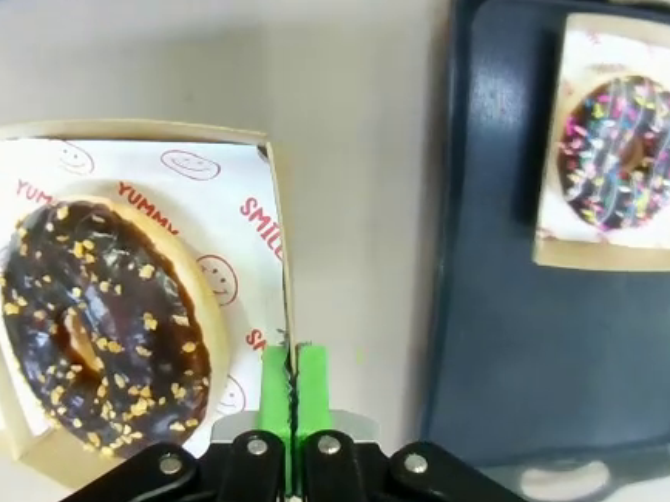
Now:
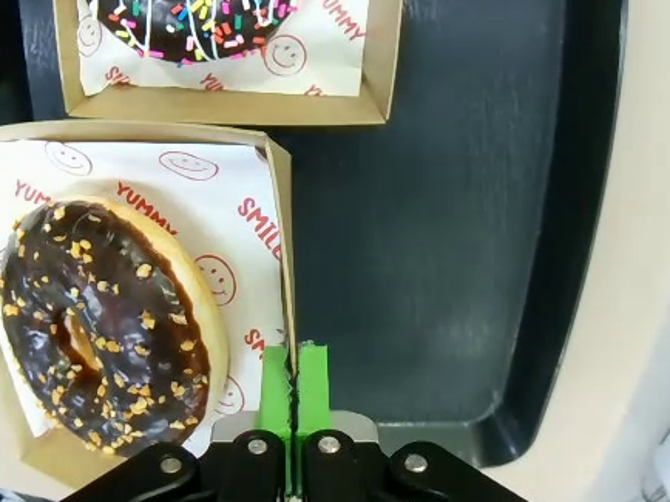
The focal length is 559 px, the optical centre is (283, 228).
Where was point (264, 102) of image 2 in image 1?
[634, 254]
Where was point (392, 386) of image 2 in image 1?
[632, 426]
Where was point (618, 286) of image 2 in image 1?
out of view
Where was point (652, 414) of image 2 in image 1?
out of view
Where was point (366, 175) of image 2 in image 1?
[655, 291]
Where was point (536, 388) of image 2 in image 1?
out of view
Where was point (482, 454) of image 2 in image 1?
out of view
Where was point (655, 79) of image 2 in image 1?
out of view
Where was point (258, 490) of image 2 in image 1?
on the gripper
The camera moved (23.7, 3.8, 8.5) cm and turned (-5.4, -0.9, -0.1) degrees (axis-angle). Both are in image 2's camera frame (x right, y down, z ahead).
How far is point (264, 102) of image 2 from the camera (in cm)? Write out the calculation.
Same point in image 1: (634, 254)
Lens distortion: too large to triangulate
Depth by eye ≈ 22.2 cm
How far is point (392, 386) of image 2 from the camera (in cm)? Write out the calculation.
Same point in image 1: (632, 426)
Lens distortion: too large to triangulate
Depth by eye ≈ 31.2 cm
